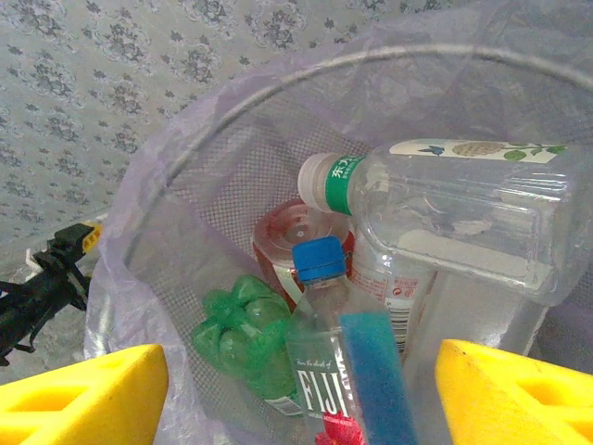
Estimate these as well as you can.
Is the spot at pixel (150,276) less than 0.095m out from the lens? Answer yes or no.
No.
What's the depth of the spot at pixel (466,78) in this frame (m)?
0.18m.
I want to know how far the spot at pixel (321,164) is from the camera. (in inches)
9in.
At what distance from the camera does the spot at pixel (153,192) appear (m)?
0.19m.
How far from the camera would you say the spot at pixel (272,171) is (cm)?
26cm.
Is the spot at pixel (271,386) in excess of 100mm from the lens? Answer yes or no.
Yes.
